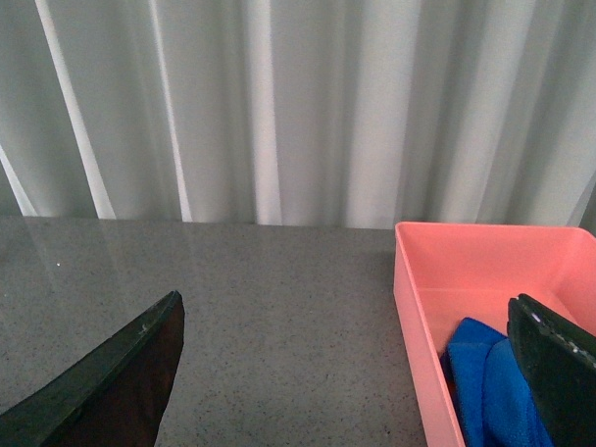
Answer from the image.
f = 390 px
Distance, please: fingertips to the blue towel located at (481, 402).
0.309m
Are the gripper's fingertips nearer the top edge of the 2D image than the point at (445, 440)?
yes
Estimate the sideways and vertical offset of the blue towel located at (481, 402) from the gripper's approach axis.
right 0.143m; down 0.238m
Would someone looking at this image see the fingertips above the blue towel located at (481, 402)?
yes
